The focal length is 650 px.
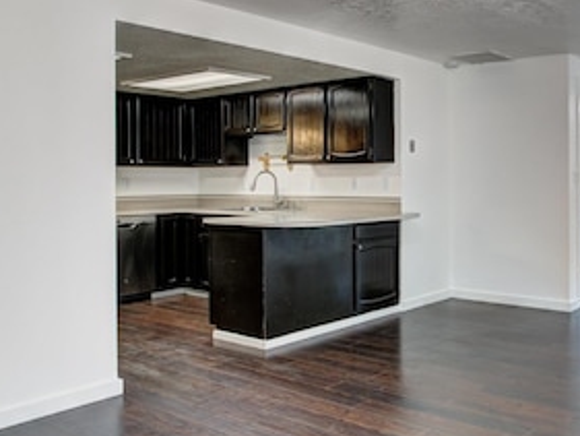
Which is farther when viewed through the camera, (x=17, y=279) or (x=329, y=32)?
(x=329, y=32)

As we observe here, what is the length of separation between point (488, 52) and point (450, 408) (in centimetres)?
328

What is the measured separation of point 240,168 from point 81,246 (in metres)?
3.79

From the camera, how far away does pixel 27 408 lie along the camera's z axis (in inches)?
141

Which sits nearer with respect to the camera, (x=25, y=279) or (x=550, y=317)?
(x=25, y=279)

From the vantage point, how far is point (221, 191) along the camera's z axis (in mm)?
7667

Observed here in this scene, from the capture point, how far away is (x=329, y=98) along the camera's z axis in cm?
606

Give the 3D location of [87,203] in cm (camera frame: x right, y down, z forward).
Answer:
(-103, -9, 377)

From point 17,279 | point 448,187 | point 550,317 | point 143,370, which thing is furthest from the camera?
point 448,187

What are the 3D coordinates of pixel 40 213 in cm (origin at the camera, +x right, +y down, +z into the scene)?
(-120, -3, 359)

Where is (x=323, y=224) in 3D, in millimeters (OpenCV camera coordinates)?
(275, 43, 5062)

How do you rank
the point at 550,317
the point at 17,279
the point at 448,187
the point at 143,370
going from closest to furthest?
the point at 17,279 < the point at 143,370 < the point at 550,317 < the point at 448,187

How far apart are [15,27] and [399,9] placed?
2165 millimetres

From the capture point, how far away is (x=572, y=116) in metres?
5.43

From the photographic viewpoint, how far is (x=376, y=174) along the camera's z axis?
236 inches

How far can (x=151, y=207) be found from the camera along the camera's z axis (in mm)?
7342

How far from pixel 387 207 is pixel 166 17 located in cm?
273

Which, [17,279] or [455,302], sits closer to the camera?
[17,279]

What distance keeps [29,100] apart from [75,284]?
967mm

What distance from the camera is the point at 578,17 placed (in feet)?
13.4

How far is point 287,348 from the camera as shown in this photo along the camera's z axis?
478 cm

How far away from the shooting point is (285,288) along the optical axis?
4.84 metres

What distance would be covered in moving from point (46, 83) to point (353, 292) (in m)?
2.79
